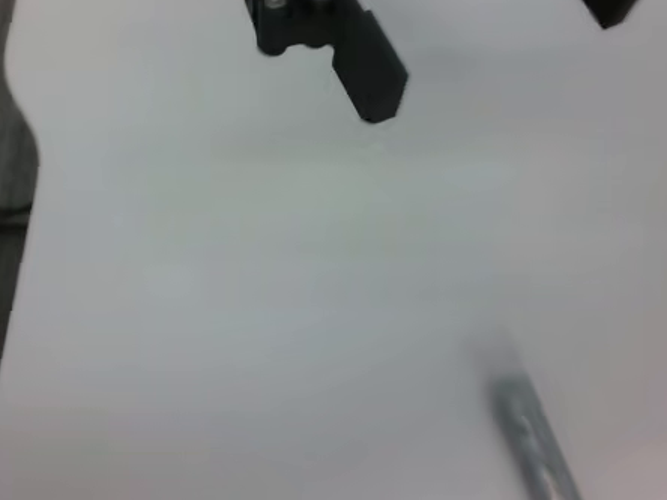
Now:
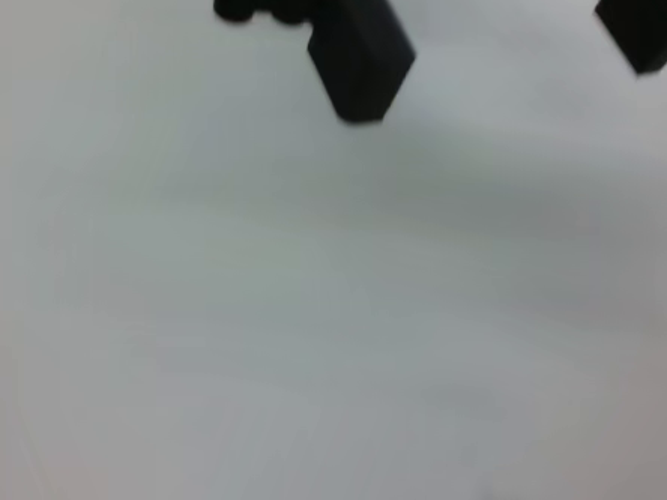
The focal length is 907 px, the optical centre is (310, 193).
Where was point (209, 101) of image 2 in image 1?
[226, 38]
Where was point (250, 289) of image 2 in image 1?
[283, 192]
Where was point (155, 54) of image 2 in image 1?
[174, 3]
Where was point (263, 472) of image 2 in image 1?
[313, 328]
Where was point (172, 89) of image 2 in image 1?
[193, 32]
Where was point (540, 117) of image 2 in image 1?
[503, 7]
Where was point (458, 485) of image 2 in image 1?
[458, 318]
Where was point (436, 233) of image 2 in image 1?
[424, 124]
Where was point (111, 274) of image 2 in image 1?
[175, 196]
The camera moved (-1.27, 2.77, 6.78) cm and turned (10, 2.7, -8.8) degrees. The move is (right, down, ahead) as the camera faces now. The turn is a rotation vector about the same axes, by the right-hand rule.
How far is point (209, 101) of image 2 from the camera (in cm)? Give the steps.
Same point in image 1: (226, 38)
Lens distortion: small
With the camera's turn undone = (226, 38) rotated by (-10, -2.7, 8.8) degrees = (197, 183)
Parallax in y = 183 - 101 = 82 px
Pixels from centre = 183 - 193 = -10 px
Depth = (focal length * move down - pixels from centre * move ahead) / parallax = (907 * 2.77 - (-10) * 6.78) / 82 = (2512.39 - (-67.8)) / 82 = 2580.19 / 82 = 31.5 cm
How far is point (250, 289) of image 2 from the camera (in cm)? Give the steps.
Same point in image 1: (283, 192)
Lens distortion: small
With the camera's turn undone = (283, 192) rotated by (-10, -2.7, 8.8) degrees = (228, 344)
Parallax in y = 344 - 289 = 55 px
Pixels from centre = 344 - 193 = 151 px
Depth = (focal length * move down - pixels from centre * move ahead) / parallax = (907 * 2.77 - 151 * 6.78) / 55 = (2512.39 - 1023.78) / 55 = 1488.61 / 55 = 27.1 cm
